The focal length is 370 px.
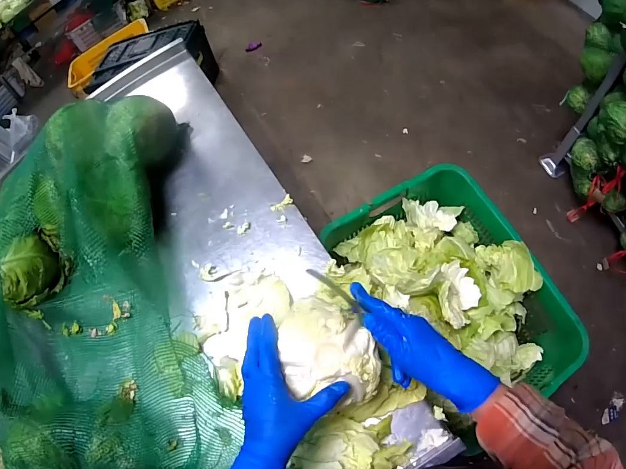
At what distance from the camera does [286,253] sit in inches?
22.52

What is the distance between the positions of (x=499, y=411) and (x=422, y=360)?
0.097 metres

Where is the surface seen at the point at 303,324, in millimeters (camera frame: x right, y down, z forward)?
(-11, 98, 392)

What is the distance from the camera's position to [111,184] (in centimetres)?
53.8

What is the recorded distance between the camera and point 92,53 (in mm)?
1888

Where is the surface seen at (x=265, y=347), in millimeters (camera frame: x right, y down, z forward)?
(-53, 121, 383)

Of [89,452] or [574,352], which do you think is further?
[574,352]

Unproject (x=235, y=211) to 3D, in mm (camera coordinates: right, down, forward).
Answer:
(-132, -41, 621)

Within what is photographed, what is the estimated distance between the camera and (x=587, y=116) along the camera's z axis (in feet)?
3.566

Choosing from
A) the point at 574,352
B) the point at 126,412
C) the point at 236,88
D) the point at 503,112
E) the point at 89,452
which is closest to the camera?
the point at 89,452

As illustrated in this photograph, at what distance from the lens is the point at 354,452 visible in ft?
1.366

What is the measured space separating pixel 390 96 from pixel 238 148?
124.5cm

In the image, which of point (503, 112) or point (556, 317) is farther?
point (503, 112)

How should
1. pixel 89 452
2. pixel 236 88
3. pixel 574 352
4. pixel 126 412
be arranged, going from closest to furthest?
pixel 89 452 < pixel 126 412 < pixel 574 352 < pixel 236 88

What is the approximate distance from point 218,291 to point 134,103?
14.60 inches

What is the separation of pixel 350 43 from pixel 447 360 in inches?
79.85

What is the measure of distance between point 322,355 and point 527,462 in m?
0.245

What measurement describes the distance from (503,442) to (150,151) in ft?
2.242

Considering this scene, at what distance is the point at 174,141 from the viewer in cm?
66.8

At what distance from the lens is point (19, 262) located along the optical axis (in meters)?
0.503

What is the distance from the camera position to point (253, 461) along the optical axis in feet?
1.013

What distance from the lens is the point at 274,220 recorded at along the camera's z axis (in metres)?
0.606

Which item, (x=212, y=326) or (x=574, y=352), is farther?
(x=574, y=352)
